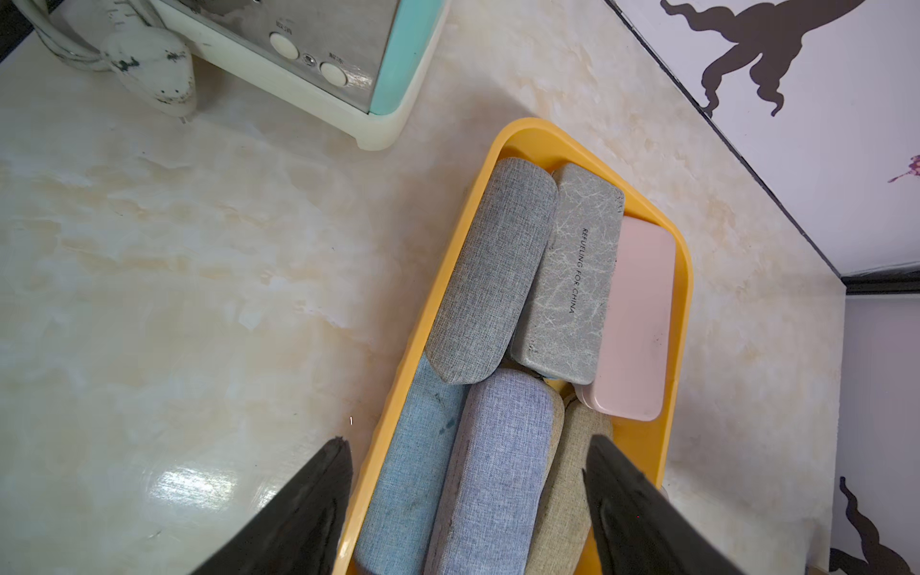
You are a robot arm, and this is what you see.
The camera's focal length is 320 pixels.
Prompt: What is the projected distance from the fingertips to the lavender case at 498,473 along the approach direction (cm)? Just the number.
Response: 6.3

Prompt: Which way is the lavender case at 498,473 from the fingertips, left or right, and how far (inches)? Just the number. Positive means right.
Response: +0.9

